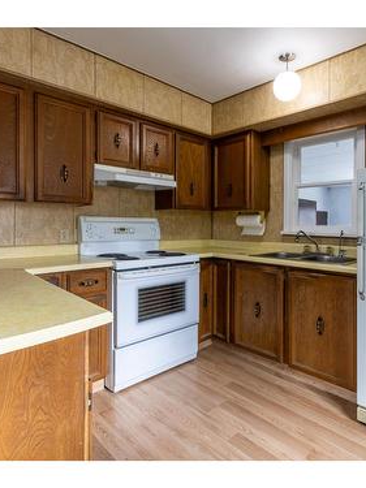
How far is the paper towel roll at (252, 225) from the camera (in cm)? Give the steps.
Opposite edges: (235, 224), (265, 224)
Actual size: about 30.9 cm
Size in pixels = 265 - 235 = 30 px
Focal length: about 320 px
Distance from the camera = focal length * actual size / size in pixels = 320 * 30.9 / 30 = 329.6 cm
